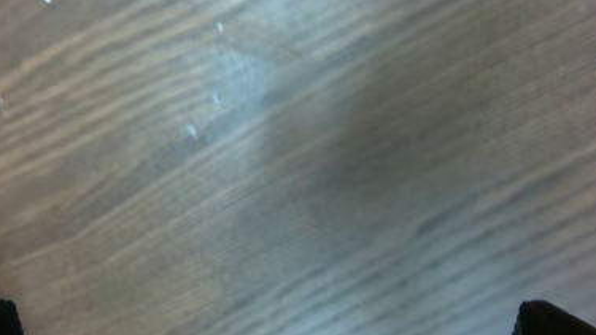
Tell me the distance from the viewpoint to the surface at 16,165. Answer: approx. 0.27 meters
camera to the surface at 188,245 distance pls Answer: approx. 0.27 meters
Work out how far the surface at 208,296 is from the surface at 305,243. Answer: approx. 0.06 meters
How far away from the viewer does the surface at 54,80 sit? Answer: approx. 0.25 meters
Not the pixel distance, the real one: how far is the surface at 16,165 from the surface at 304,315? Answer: approx. 0.17 meters
